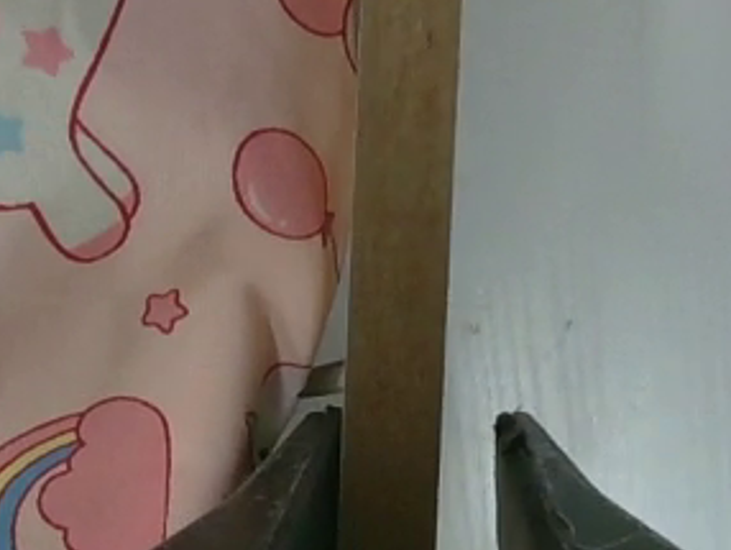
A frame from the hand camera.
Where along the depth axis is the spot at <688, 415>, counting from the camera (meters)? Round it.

0.27 meters

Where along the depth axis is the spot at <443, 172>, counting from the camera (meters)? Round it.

0.12 meters

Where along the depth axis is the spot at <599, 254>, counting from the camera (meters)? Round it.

0.27 meters

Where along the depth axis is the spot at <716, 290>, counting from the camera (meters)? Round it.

0.27 meters

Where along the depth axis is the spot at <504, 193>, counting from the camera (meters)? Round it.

0.27 meters

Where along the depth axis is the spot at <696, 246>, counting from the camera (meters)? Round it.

0.27 meters

